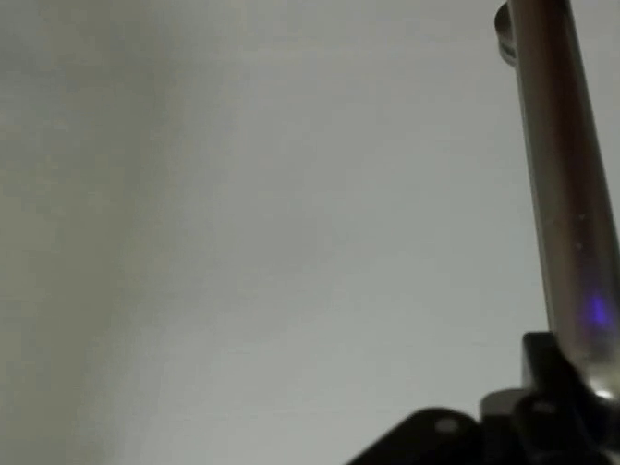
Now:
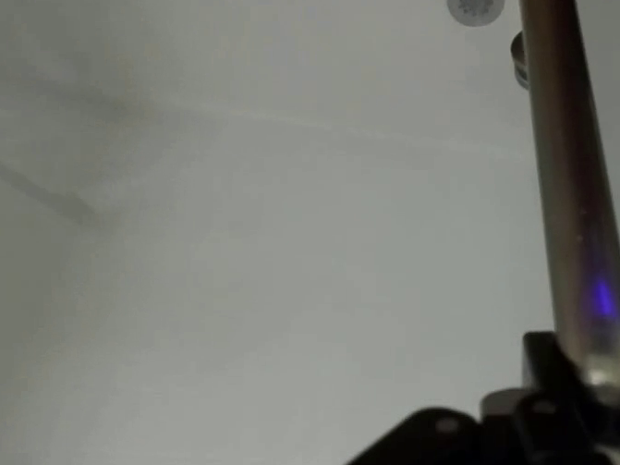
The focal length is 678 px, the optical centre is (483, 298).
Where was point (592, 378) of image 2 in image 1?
moved
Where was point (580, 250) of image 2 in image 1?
moved
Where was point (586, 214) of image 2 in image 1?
moved
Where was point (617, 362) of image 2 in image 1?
moved
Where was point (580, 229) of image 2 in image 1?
moved
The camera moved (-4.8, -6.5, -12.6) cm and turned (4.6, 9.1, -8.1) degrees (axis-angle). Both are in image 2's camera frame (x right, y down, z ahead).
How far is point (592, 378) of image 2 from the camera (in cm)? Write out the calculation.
In image 1: it moved, so can't triangulate
Estimated depth ≈ 14.1 cm
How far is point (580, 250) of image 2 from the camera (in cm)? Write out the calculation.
In image 1: it moved, so can't triangulate
Estimated depth ≈ 14.9 cm
